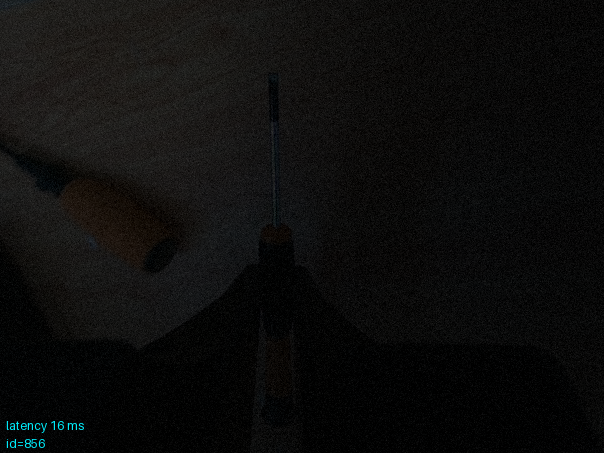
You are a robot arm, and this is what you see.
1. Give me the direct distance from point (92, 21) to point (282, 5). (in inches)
3.9
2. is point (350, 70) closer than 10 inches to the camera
Yes
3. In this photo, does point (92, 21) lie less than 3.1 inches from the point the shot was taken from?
No
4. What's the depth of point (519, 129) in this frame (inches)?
5.9
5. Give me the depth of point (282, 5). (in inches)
6.3
